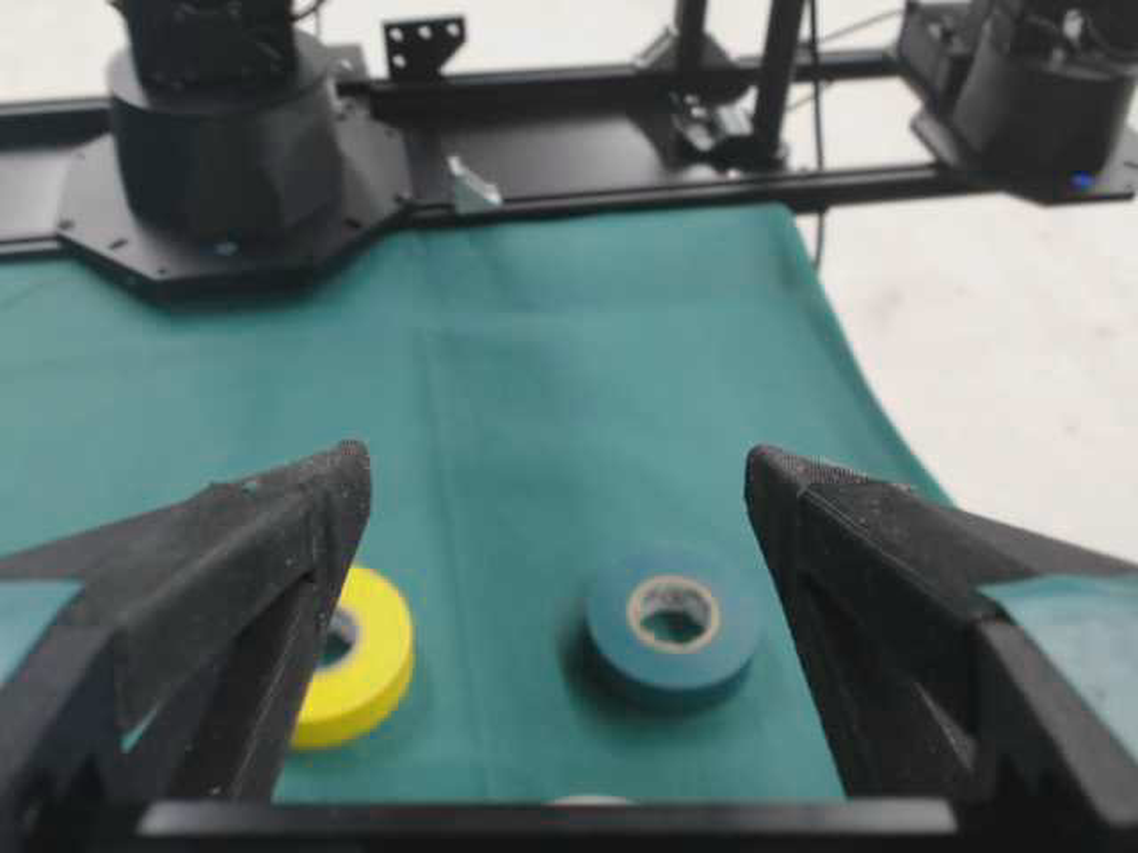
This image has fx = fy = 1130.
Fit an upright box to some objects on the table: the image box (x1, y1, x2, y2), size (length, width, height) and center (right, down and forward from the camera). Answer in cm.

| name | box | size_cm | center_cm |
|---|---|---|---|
| blue tape roll | [587, 553, 759, 709] | [7.2, 6.9, 1.9] | [4.2, 8.6, 47.1] |

